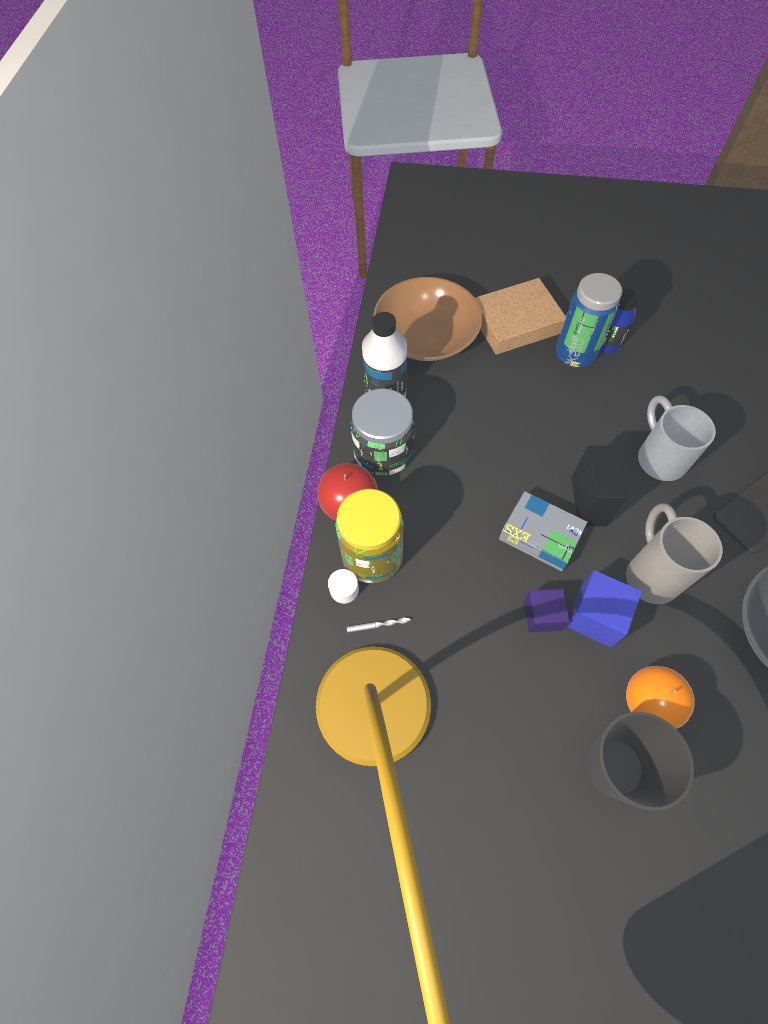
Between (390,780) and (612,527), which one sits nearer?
(390,780)

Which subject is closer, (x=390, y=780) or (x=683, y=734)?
(x=390, y=780)

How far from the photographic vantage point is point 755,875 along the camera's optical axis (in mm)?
629

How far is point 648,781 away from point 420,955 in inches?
17.48

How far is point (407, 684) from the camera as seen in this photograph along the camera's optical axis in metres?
0.702

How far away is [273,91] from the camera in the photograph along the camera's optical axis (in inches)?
101.22

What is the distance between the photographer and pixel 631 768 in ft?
2.203

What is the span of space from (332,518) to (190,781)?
24.78 inches

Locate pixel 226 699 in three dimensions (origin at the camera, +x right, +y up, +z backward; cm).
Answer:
(-32.0, -38.2, -124.8)

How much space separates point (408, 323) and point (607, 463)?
39.3cm

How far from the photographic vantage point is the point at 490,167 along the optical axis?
1764 mm

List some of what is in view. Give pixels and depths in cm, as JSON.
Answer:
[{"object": "mug", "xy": [681, 430], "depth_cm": 82.9}, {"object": "bottle", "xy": [385, 355], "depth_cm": 79.5}]

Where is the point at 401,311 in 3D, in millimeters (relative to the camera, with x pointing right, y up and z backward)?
(27, 314, -961)

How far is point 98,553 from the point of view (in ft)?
2.285

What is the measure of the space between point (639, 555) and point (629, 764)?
0.777 ft

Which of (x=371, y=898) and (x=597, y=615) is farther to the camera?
(x=597, y=615)

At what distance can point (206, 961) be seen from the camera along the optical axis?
125.1cm

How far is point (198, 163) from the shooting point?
0.830 m
